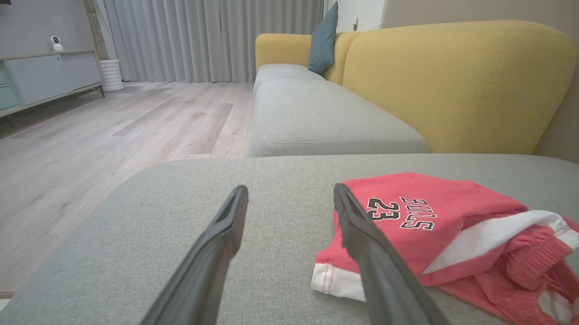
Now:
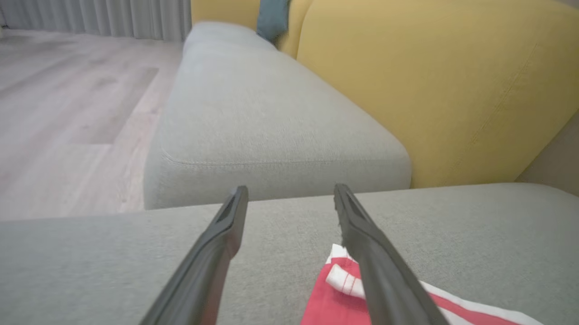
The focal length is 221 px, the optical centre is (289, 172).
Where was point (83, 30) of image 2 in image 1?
[174, 79]
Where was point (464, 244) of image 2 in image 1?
[430, 165]
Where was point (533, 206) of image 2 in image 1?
[507, 159]
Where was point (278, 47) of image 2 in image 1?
[327, 77]
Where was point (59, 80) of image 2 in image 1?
[167, 115]
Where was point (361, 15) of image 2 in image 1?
[388, 47]
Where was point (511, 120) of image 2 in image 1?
[496, 106]
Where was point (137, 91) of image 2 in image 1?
[220, 120]
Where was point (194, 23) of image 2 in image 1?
[258, 66]
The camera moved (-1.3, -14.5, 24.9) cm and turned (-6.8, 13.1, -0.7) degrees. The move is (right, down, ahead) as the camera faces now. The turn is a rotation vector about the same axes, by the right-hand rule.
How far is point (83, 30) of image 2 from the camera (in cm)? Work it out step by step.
Match in image 1: (174, 79)
Lens distortion: too large to triangulate
Depth by eye ≈ 246.5 cm
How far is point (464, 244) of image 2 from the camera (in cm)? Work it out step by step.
Match in image 1: (430, 165)
Lens distortion: too large to triangulate
Depth by eye ≈ 23.2 cm
